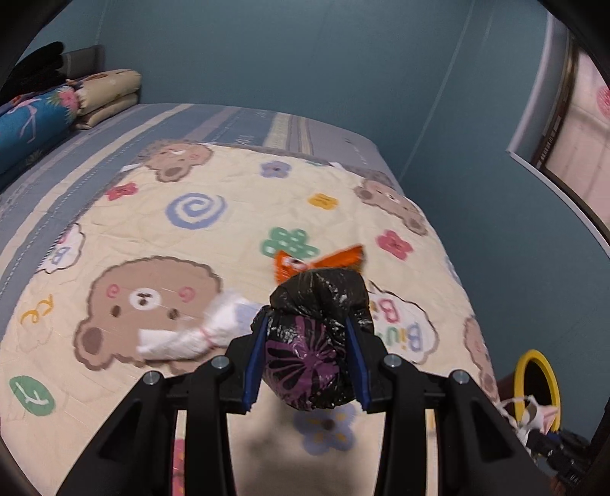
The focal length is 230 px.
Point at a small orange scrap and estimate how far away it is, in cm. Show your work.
Position in the image: (289, 266)
Edge pixels: (274, 267), (363, 261)
Span in pixels = sqrt((363 - 274)^2 + (267 - 261)^2) = 89 px
Actual span ≈ 13.0 cm
Depth = focal length * actual span / span in pixels = 230 * 13.0 / 89 = 33.6 cm
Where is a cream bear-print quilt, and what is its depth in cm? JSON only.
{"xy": [198, 221], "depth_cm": 38.3}
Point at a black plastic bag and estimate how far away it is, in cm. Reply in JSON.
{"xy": [305, 366], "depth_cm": 10.0}
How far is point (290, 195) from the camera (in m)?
0.49
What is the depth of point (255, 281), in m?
0.34
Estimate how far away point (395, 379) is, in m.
0.07
